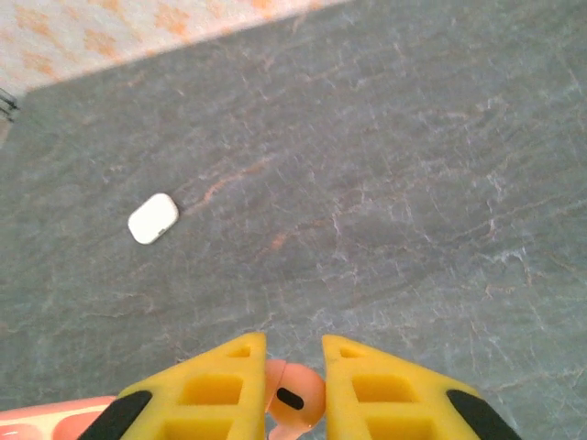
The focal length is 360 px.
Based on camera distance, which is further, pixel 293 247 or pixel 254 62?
pixel 254 62

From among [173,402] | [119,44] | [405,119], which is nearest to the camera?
[173,402]

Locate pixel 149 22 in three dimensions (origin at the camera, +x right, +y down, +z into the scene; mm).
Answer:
(-226, -298, 544)

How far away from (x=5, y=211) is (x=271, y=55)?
1.520 ft

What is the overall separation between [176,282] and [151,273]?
0.038 meters

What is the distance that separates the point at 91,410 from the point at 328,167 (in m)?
0.300

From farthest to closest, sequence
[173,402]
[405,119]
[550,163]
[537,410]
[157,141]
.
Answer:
[157,141]
[405,119]
[550,163]
[537,410]
[173,402]

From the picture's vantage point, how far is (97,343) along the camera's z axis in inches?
15.23

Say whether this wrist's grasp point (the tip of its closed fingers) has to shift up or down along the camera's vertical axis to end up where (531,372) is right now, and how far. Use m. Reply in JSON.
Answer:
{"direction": "down", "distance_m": 0.076}

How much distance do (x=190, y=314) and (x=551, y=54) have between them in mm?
444

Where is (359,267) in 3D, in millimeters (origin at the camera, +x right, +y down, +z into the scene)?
(57, 46, 327)

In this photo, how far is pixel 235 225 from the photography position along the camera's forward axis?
15.38 inches

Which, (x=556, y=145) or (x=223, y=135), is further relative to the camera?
(x=223, y=135)

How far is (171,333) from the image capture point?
362 mm

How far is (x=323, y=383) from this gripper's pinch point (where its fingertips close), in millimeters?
12

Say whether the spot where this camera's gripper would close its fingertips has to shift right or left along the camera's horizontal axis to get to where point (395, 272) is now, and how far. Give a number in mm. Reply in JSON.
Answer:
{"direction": "right", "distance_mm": 86}

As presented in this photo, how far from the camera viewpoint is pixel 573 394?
242mm

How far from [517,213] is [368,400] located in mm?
289

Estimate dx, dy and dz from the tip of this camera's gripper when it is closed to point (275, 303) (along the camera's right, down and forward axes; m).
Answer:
(-0.021, 0.047, 0.245)

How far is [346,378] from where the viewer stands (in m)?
0.068

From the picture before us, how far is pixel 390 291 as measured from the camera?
30.9 centimetres

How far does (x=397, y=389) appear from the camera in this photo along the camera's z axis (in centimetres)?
7.1

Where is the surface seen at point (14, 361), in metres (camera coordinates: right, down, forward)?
(-0.330, 0.169, 0.415)

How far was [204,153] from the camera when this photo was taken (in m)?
0.451

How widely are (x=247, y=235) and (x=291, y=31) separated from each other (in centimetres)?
30.1

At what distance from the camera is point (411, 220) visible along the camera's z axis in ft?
1.077

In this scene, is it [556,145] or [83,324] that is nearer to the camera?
[556,145]
